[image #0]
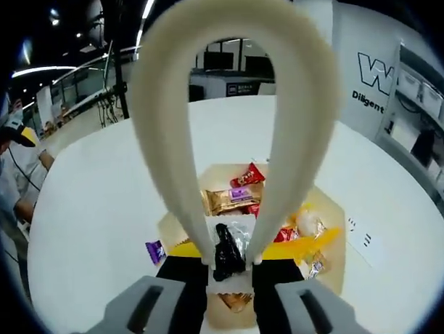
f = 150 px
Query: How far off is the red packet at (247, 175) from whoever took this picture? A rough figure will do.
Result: The estimated depth of the red packet at (247, 175) from the camera is 0.20 metres.
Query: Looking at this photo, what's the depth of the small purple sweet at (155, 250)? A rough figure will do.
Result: The photo places the small purple sweet at (155, 250) at a depth of 0.14 metres.
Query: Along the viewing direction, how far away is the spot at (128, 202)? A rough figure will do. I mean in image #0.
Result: The distance from the camera to the spot at (128, 202) is 0.20 metres.
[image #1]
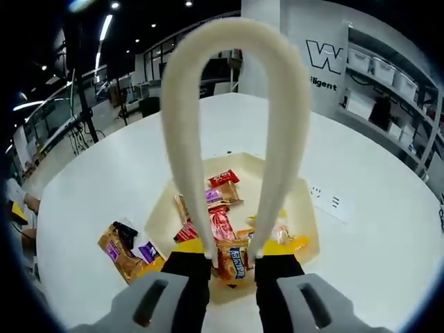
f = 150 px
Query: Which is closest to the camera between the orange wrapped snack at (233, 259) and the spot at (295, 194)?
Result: Between the orange wrapped snack at (233, 259) and the spot at (295, 194), the one that comes first in depth is the orange wrapped snack at (233, 259).
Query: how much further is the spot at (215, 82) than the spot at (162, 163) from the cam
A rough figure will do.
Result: The spot at (215, 82) sits deeper in the scene than the spot at (162, 163), by 1.70 metres.
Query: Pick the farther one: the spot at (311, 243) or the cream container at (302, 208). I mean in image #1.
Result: Depth comparison of the spot at (311, 243) and the cream container at (302, 208): the farther is the cream container at (302, 208).
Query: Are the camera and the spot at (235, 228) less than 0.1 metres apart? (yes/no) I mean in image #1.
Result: no
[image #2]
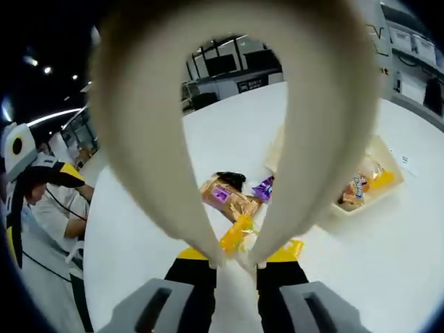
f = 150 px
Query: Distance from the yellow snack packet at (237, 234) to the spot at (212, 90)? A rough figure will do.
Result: The vector from the spot at (212, 90) to the yellow snack packet at (237, 234) has a length of 2.66 metres.
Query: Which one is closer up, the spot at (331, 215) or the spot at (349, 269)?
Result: Weighing the spot at (331, 215) against the spot at (349, 269) for camera distance, the nearer is the spot at (349, 269).
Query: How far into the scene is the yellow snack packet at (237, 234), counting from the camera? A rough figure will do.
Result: The camera is separated from the yellow snack packet at (237, 234) by 0.14 metres.
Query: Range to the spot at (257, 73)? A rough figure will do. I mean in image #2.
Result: The depth at the spot at (257, 73) is 1.93 metres.
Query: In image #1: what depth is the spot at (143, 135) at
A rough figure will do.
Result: Along the camera's viewing axis, the spot at (143, 135) is 0.40 metres out.
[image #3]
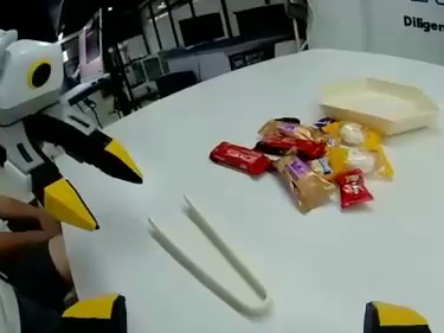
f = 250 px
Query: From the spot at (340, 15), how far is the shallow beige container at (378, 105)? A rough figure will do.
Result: As the crow flies, the spot at (340, 15) to the shallow beige container at (378, 105) is 2.31 metres.
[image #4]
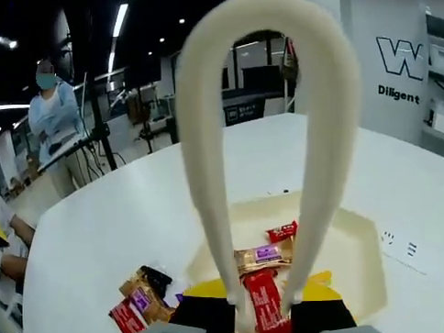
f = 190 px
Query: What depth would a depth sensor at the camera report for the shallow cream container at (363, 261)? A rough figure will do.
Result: The range from the camera to the shallow cream container at (363, 261) is 0.15 metres.
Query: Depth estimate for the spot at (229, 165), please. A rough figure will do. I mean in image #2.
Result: The distance between the camera and the spot at (229, 165) comes out to 0.25 metres.
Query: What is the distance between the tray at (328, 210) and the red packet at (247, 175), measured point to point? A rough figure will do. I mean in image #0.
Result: The actual distance between the tray at (328, 210) and the red packet at (247, 175) is close to 0.12 metres.
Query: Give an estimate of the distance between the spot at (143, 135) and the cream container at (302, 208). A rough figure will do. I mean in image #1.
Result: A straight line from the spot at (143, 135) to the cream container at (302, 208) would be 0.46 metres long.
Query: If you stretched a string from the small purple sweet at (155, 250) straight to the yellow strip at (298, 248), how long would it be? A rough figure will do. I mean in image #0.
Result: From the small purple sweet at (155, 250) to the yellow strip at (298, 248) it is 0.14 metres.
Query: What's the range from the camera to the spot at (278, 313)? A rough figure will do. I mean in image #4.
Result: The distance between the camera and the spot at (278, 313) comes out to 0.11 metres.
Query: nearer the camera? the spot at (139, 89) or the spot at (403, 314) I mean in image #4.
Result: From the camera's viewpoint, the closer of the spot at (139, 89) and the spot at (403, 314) is the spot at (403, 314).
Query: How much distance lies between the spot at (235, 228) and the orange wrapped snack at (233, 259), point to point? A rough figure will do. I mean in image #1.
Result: From the spot at (235, 228) to the orange wrapped snack at (233, 259) it is 0.07 metres.
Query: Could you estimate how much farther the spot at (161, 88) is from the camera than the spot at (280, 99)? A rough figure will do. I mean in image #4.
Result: Behind the spot at (280, 99), at a greater camera distance, sits the spot at (161, 88), by 2.23 metres.
